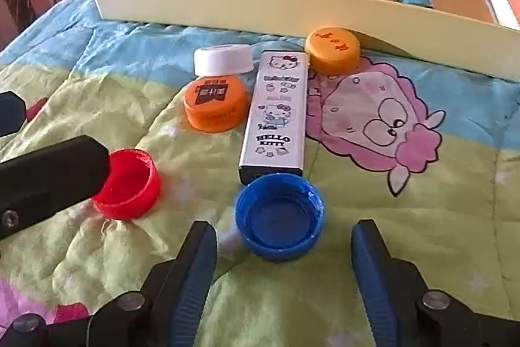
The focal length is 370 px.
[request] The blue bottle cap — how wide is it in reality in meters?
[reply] About 0.031 metres.
